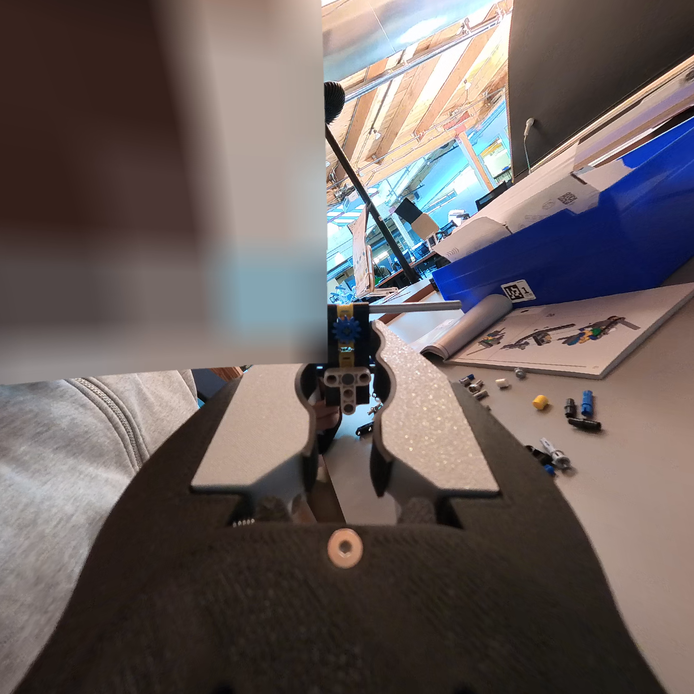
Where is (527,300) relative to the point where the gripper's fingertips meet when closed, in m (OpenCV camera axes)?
(0.235, -0.046, 0.227)

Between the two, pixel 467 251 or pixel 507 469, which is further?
pixel 467 251

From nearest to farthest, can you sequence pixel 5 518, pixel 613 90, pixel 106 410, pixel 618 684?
pixel 618 684 → pixel 5 518 → pixel 106 410 → pixel 613 90

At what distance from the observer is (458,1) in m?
2.664

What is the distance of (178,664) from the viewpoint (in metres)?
0.038

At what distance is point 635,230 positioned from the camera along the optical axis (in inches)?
9.75

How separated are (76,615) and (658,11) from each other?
0.586m

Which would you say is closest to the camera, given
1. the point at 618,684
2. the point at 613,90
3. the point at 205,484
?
the point at 618,684

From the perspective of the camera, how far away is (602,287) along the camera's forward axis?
0.290 metres

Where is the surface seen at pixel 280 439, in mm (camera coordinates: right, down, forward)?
(-17, 23, 74)

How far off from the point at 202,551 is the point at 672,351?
27.5 cm

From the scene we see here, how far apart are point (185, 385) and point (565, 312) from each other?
1.387 ft

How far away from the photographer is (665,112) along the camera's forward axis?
30.9cm

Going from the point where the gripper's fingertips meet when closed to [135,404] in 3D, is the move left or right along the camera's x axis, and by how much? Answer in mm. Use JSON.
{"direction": "left", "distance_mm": 176}

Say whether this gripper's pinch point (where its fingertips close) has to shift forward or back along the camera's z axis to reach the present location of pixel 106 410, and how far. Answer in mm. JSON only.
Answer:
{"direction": "forward", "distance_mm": 60}

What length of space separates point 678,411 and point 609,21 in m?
0.478

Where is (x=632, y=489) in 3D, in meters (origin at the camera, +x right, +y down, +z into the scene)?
(0.129, 0.065, 0.132)

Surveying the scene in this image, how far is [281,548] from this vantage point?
0.050 metres

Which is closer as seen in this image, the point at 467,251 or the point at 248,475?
the point at 248,475

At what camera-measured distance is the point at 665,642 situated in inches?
3.55

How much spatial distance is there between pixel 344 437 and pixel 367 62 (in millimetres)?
3453

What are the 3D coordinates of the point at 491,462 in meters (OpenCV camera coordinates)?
(0.034, 0.027, 0.068)

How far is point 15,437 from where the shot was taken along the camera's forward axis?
16.1cm

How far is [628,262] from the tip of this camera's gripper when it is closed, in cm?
27.7

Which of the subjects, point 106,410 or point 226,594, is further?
point 106,410

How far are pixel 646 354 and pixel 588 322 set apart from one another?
7.6 cm

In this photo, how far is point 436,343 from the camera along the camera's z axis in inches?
15.41
